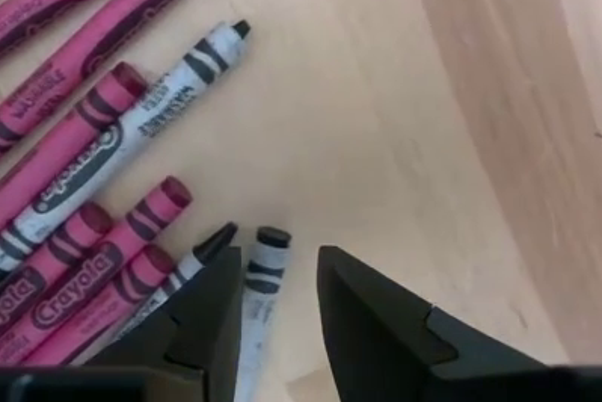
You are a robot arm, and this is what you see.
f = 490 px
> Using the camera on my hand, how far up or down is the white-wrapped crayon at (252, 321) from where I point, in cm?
Down: 1.8 centimetres
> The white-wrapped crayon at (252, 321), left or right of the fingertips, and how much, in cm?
Left: 0.8 centimetres
